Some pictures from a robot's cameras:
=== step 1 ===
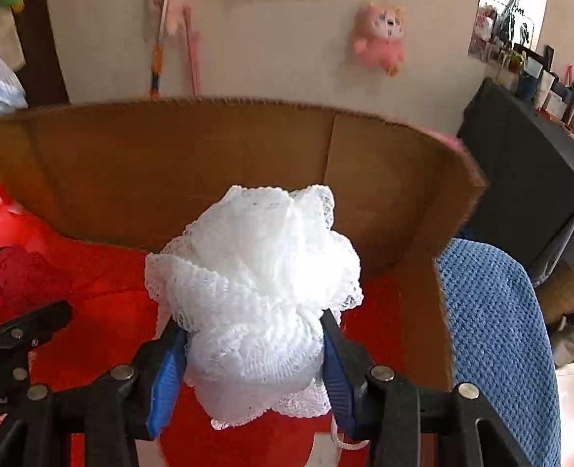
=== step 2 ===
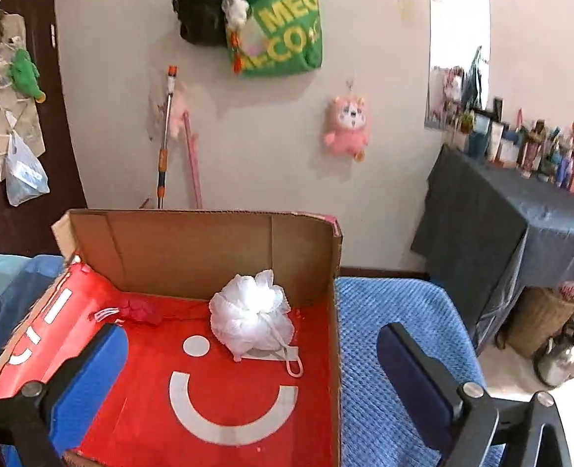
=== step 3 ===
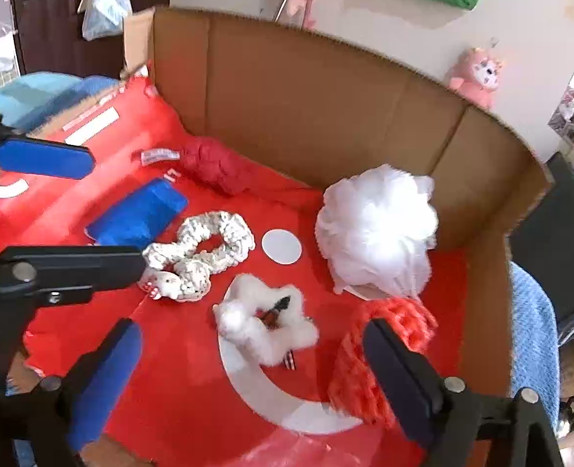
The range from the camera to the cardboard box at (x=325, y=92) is 21.3 cm.
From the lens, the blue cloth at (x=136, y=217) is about 19.8 cm away.
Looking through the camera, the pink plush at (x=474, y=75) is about 75.6 cm away.
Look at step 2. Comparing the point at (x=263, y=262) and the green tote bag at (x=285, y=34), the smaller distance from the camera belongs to the point at (x=263, y=262).
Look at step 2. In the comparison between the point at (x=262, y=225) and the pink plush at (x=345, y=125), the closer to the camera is the point at (x=262, y=225).
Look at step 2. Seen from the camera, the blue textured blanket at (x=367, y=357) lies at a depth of 32.6 cm.
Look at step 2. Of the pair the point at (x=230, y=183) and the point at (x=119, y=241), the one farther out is the point at (x=230, y=183).
